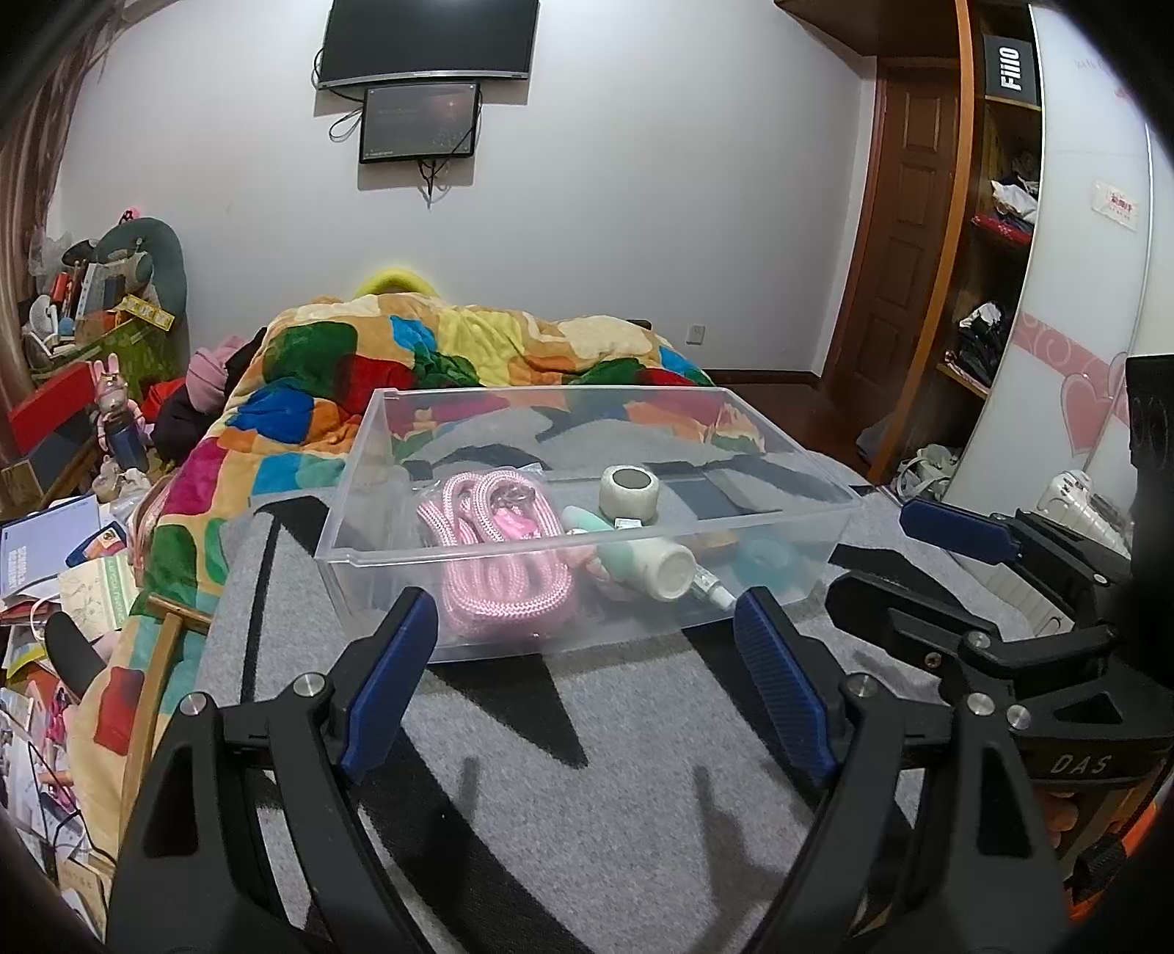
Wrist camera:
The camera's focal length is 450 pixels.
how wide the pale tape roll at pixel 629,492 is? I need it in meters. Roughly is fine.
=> 0.04 meters.
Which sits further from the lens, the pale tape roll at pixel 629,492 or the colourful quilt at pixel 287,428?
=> The colourful quilt.
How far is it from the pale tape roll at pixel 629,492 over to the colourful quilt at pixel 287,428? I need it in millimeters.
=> 508 millimeters.
